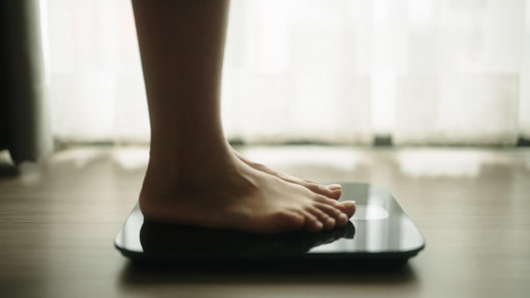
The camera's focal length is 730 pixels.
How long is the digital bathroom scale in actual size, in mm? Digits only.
290
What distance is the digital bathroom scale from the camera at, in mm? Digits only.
684
